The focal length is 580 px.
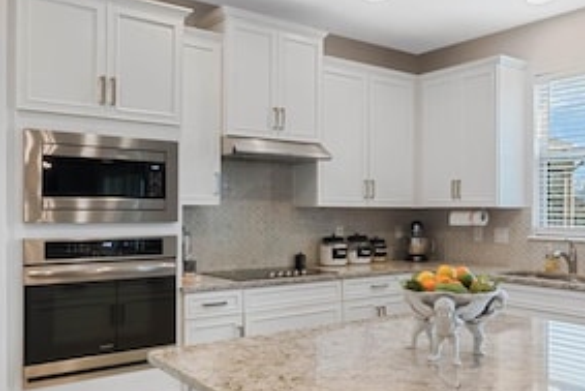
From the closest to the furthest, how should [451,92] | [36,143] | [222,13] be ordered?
[36,143], [222,13], [451,92]

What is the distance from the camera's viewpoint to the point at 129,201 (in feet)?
10.9

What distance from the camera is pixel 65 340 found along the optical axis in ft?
10.2

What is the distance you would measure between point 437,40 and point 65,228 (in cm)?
332

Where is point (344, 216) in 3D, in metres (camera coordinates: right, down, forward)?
(0.45, 0.18, 4.83)

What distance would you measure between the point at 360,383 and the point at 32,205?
2.16 m

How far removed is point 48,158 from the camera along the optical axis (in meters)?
3.07

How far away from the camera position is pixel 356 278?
13.3 feet

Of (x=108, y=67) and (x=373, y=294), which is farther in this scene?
(x=373, y=294)

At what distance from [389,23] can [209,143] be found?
1749mm

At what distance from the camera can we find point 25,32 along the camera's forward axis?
120 inches

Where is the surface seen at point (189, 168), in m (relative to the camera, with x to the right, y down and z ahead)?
(-0.62, -0.16, 3.71)

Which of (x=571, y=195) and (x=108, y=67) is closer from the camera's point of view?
(x=108, y=67)

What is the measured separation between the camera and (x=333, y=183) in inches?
173

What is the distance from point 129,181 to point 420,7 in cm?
231

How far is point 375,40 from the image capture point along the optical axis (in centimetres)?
494

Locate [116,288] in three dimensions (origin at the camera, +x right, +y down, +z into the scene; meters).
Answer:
(-0.93, 0.51, 3.24)

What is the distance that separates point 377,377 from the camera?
1.51m

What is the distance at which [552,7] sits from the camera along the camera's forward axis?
3.98 metres

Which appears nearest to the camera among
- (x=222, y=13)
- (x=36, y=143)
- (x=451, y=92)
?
(x=36, y=143)

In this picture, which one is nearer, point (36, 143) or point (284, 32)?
point (36, 143)

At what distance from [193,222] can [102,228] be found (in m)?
0.89

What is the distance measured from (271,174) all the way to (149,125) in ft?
4.05
